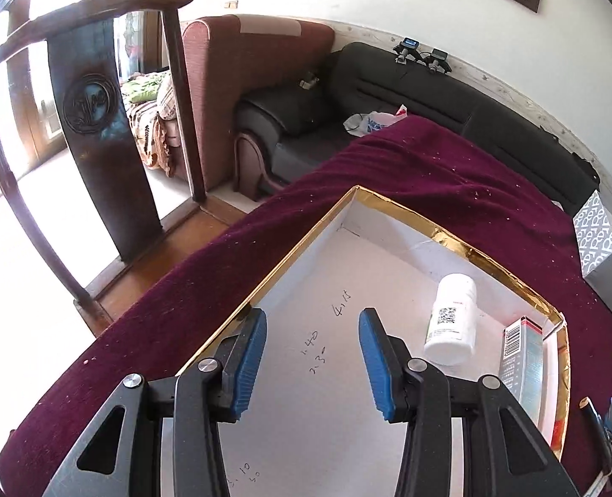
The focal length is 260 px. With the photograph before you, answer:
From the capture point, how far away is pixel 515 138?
911 millimetres

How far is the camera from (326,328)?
148mm

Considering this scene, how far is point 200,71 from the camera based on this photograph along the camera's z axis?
790 millimetres

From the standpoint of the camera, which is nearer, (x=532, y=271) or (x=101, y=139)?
(x=532, y=271)

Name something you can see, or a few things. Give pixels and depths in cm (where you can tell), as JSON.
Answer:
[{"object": "shallow gold-rimmed white box", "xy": [398, 208], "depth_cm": 17.2}, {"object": "grey patterned box", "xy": [605, 256]}, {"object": "white pill bottle", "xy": [453, 320], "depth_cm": 13.5}, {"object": "wooden chair", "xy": [97, 133]}]

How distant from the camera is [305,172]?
1.02 meters

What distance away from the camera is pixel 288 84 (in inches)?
45.20

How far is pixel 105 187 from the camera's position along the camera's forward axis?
1.107ft

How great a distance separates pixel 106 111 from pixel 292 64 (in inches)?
44.81

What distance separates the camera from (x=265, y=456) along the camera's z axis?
3.81 inches

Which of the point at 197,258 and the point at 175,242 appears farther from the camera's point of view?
the point at 175,242

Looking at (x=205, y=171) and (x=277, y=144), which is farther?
(x=205, y=171)

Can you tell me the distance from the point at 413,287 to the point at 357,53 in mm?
1476

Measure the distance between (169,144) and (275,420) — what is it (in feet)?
4.58

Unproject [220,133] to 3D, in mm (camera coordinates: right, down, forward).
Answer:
(-400, -539, 1089)

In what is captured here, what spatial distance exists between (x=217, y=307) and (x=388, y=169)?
0.762ft

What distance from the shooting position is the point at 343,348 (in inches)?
5.55

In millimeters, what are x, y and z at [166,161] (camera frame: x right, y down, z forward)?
(-742, -461, 1185)
